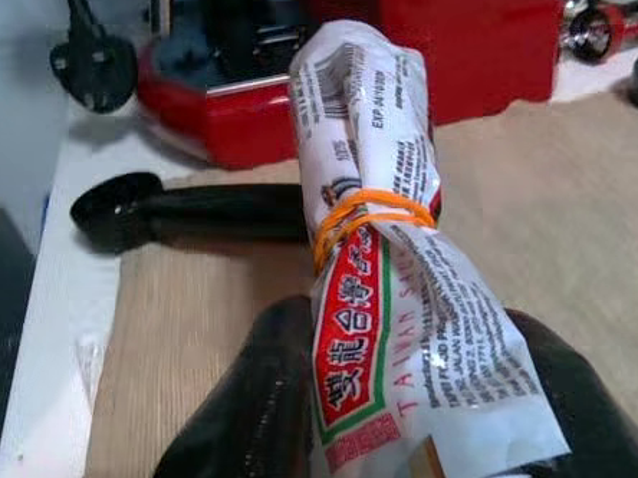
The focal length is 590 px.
Q: Need the farther of the point at (341, 462) and the point at (598, 340) from the camera.
A: the point at (598, 340)
Q: How far does the camera sit from the rolled white food packet at (388, 292)?
A: 0.088 metres
Q: I'm checking: the point at (595, 15) further than 0.2 metres from the camera?
A: yes
Q: Between the point at (423, 76) and the point at (595, 348), which is at greater depth?
A: the point at (595, 348)
Q: Compute the depth of the point at (380, 280) in camera coordinates.
A: 0.092 metres
Q: Say the depth of the point at (438, 243).
A: 0.093 metres
Q: So how far is the rolled white food packet at (388, 292) from the point at (380, 280)?
A: 0.004 metres
